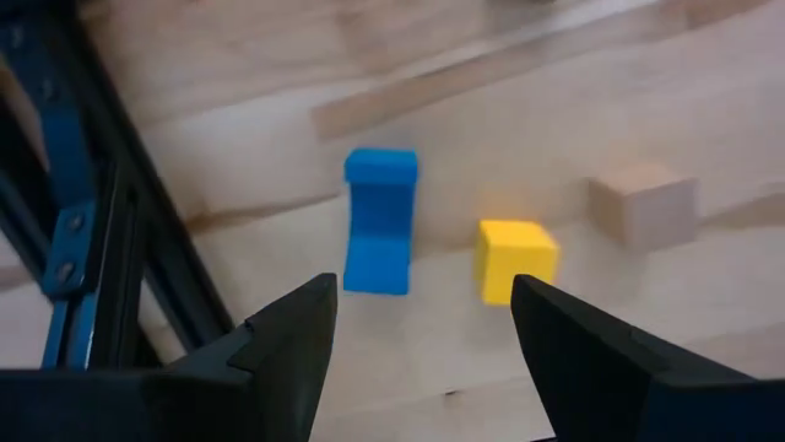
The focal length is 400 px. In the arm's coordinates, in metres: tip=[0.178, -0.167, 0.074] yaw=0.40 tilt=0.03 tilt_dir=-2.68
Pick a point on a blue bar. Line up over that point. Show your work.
Blue bar: pixel (377, 221)
Going straight down, the gripper lands at: (421, 199)
Offset right in the image: about -0.020 m
Offset up in the image: about -0.004 m
Image right, in the arm's axes = (cos(yaw), sin(yaw)) = (cos(0.40), sin(0.40)) = (0.921, 0.389)
Image up, in the arm's axes = (-sin(yaw), cos(yaw)) = (-0.389, 0.921)
Move = offset right * image right + offset up * image up = -0.020 * (0.921, 0.389) + (-0.004) * (-0.389, 0.921) = (-0.017, -0.011) m
Goal = tip + move = (0.178, -0.167) + (-0.017, -0.011) = (0.161, -0.178) m
Distance to move = sqrt((-0.017)^2 + (-0.011)^2) = 0.02025 m
Lined up to begin with (within 0.02 m)? 0.02025 >= 0.02, so no
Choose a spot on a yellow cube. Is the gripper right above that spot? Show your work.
Yellow cube: pixel (515, 257)
Going straight down, the gripper lands at: (421, 199)
Offset right in the image: about 0.039 m
Offset up in the image: about -0.015 m
Image right, in the arm's axes = (cos(yaw), sin(yaw)) = (cos(0.40), sin(0.40)) = (0.921, 0.389)
Image up, in the arm's axes = (-sin(yaw), cos(yaw)) = (-0.389, 0.921)
Move = offset right * image right + offset up * image up = 0.039 * (0.921, 0.389) + (-0.015) * (-0.389, 0.921) = (0.042, 0.001) m
Goal = tip + move = (0.178, -0.167) + (0.042, 0.001) = (0.220, -0.166) m
Distance to move = sqrt(0.042^2 + 0.001^2) = 0.042 m
Lined up (within 0.02 m)? 0.042 >= 0.02, so no
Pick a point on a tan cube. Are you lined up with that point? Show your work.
Tan cube: pixel (643, 210)
Going straight down, the gripper lands at: (421, 199)
Offset right in the image: about 0.095 m
Offset up in the image: about 0.003 m
Image right, in the arm's axes = (cos(yaw), sin(yaw)) = (cos(0.40), sin(0.40)) = (0.921, 0.389)
Image up, in the arm's axes = (-sin(yaw), cos(yaw)) = (-0.389, 0.921)
Move = offset right * image right + offset up * image up = 0.095 * (0.921, 0.389) + 0.003 * (-0.389, 0.921) = (0.086, 0.040) m
Goal = tip + move = (0.178, -0.167) + (0.086, 0.040) = (0.264, -0.127) m
Distance to move = sqrt(0.086^2 + 0.040^2) = 0.095 m
Lined up (within 0.02 m)? 0.095 >= 0.02, so no
